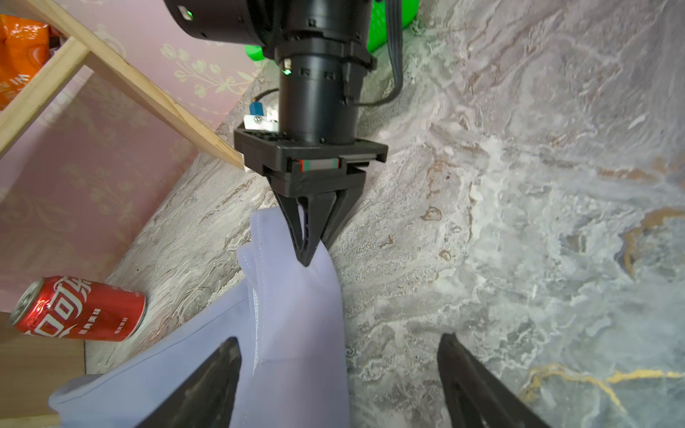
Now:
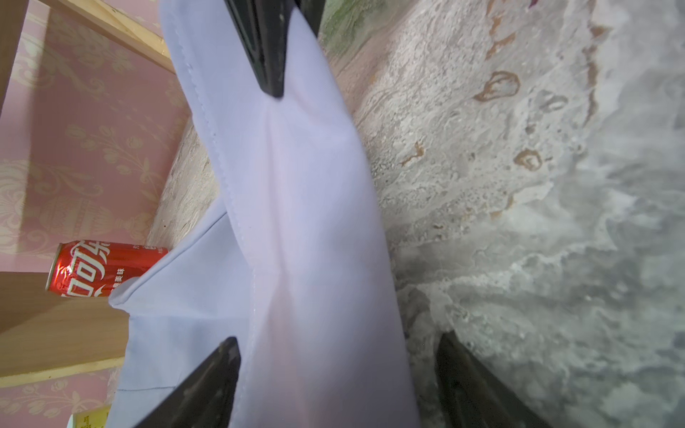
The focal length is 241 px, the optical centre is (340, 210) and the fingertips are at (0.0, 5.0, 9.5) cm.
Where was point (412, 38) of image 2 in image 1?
[388, 173]
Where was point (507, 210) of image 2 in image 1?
[436, 280]
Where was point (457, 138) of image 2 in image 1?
[412, 237]
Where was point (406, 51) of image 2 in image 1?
[384, 180]
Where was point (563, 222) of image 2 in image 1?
[460, 288]
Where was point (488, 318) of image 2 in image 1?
[426, 341]
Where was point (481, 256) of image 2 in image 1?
[423, 305]
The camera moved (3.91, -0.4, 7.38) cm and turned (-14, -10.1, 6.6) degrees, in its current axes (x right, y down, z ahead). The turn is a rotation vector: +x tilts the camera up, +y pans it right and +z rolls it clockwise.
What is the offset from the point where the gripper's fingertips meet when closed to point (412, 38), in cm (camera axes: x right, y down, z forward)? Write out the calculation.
Match in image 1: (388, 173)
Lens distortion: small, but non-square pixels can throw off triangulation
Depth ≈ 13.9 cm
Right of the camera ≈ 4.2 cm
Down from the camera ≈ -9.3 cm
Offset = (right, down, depth) − fingertips = (4.2, -9.3, 13.9) − (0.0, 5.0, 9.5) = (4.2, -14.3, 4.4) cm
Between the fingers? no
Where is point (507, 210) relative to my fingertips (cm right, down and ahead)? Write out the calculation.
Match in image 1: (436, 280)
Lens distortion: small
With the camera's turn undone = (436, 280) rotated by (14, 10.1, -6.6) degrees = (490, 208)
Disparity in x = 490 − 507 = -17 px
Pixels from centre = 490 − 340 = 150 px
Depth = (focal length × move right − pixels from centre × move ahead) / disparity = (241 × 3.91 − 150 × 7.38) / (-17) = (942.31 − 1107) / (-17) = -164.69 / (-17) = 9.7 cm
Right of the camera = (x − centre x) × depth / focal length = (507 − 340) × 9.7 / 241 = 6.7 cm
Down from the camera = (y − centre y) × depth / focal length = (210 − 210) × 9.7 / 241 = 0.0 cm
Offset = (right, down, depth) − fingertips = (6.7, 0.0, 9.7) − (0.0, 5.0, 9.5) = (6.7, -5.0, 0.2) cm
Between the fingers? no
